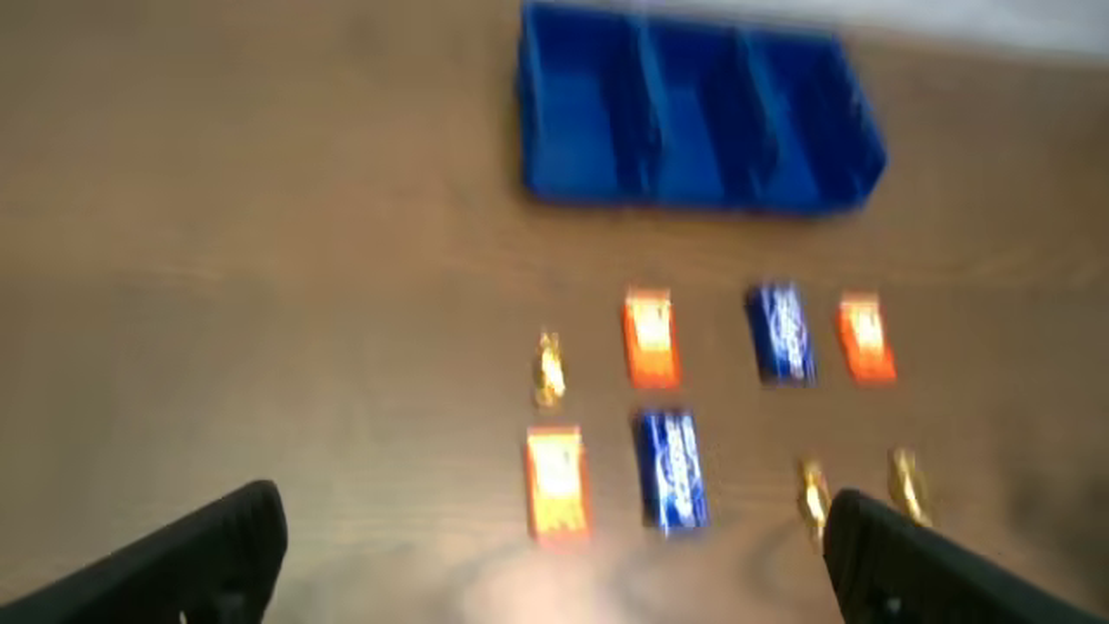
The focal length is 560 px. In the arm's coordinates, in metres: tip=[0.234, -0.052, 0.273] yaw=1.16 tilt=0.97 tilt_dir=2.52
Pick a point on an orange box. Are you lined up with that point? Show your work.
Orange box: at (648, 312)
Going straight down, the gripper lands at: (436, 571)
Error right in the image ≈ 0.143 m
Error up in the image ≈ 0.194 m
Image right, in the arm's axes = (cos(yaw), sin(yaw)) = (cos(1.16), sin(1.16)) = (0.399, 0.917)
Image up, in the arm's axes = (-sin(yaw), cos(yaw)) = (-0.917, 0.399)
Move = error right × image right + error up × image up = 0.143 × (0.399, 0.917) + 0.194 × (-0.917, 0.399) = (-0.121, 0.209) m
Target = tip + move = (0.234, -0.052) + (-0.121, 0.209) = (0.113, 0.157) m
Distance to move = √((-0.121)² + 0.209²) = 0.241 m
Lined up (within 0.02 m)? 0.241 ≥ 0.02, so no
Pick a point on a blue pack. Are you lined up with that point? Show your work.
Blue pack: at (676, 503)
Going straight down, the gripper lands at: (436, 571)
Error right in the image ≈ 0.154 m
Error up in the image ≈ 0.049 m
Image right, in the arm's axes = (cos(yaw), sin(yaw)) = (cos(1.16), sin(1.16)) = (0.399, 0.917)
Image up, in the arm's axes = (-sin(yaw), cos(yaw)) = (-0.917, 0.399)
Move = error right × image right + error up × image up = 0.154 × (0.399, 0.917) + 0.049 × (-0.917, 0.399) = (0.017, 0.161) m
Target = tip + move = (0.234, -0.052) + (0.017, 0.161) = (0.251, 0.109) m
Distance to move = √(0.017² + 0.161²) = 0.162 m
Lined up (within 0.02 m)? 0.162 ≥ 0.02, so no
